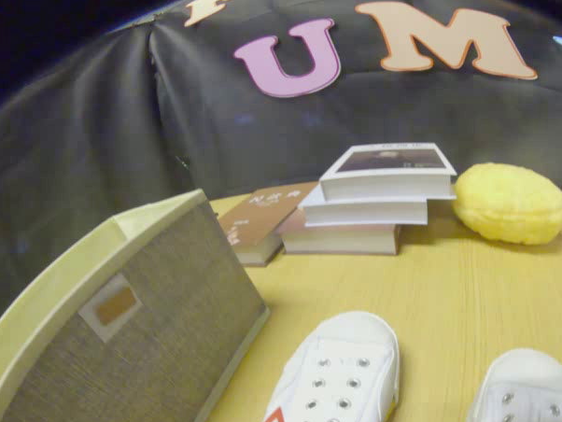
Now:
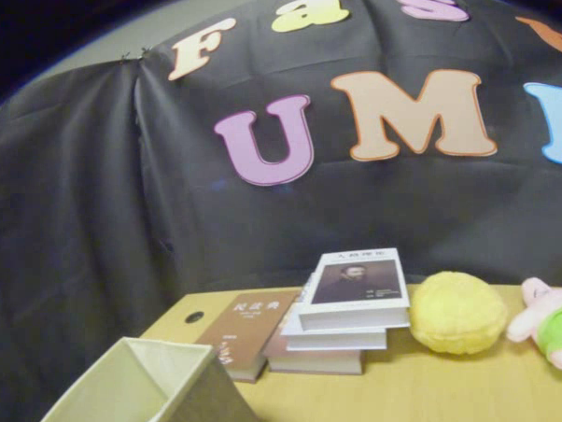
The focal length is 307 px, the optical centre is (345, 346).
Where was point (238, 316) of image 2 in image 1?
[253, 206]
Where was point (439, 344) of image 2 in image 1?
[492, 226]
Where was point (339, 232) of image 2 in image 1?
[371, 135]
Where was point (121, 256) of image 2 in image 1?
[134, 172]
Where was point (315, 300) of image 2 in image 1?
[341, 169]
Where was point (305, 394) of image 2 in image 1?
[324, 276]
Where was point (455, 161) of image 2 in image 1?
[494, 80]
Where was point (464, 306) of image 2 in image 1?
[521, 185]
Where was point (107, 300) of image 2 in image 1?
hidden
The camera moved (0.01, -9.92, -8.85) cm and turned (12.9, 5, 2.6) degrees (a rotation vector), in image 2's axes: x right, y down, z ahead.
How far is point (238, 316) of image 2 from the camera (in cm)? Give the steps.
Same point in image 1: (253, 206)
Lens distortion: too large to triangulate
Estimated depth: about 64.1 cm
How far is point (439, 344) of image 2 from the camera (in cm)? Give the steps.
Same point in image 1: (492, 226)
Lens distortion: too large to triangulate
Estimated depth: about 47.7 cm
